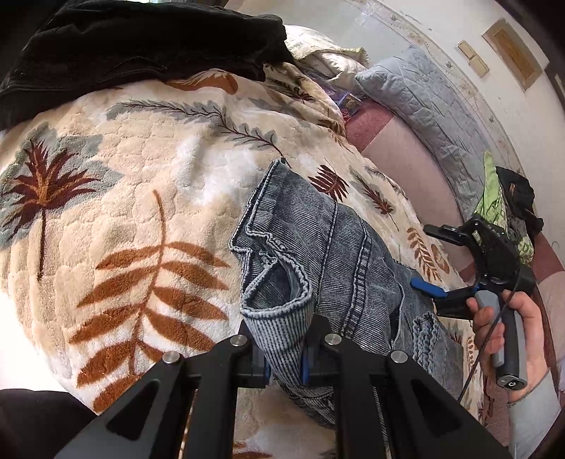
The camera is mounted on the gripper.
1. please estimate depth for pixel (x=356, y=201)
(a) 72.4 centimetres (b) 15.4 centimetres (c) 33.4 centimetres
c
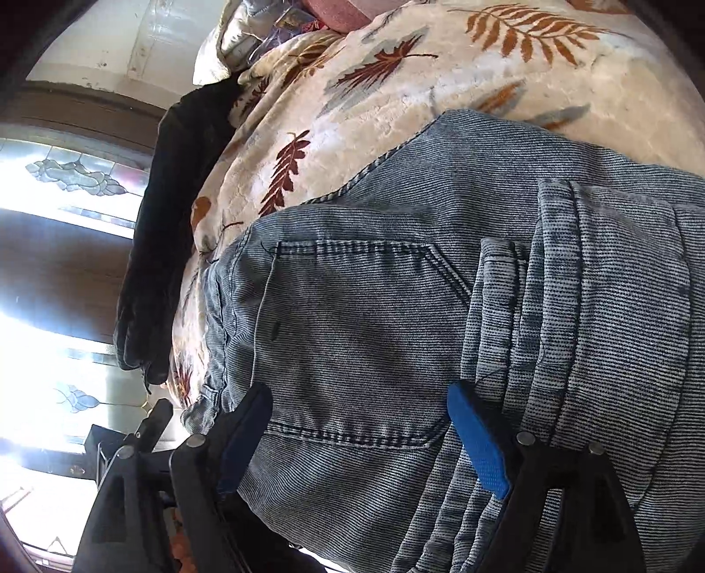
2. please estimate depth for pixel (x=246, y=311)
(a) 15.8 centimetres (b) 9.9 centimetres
a
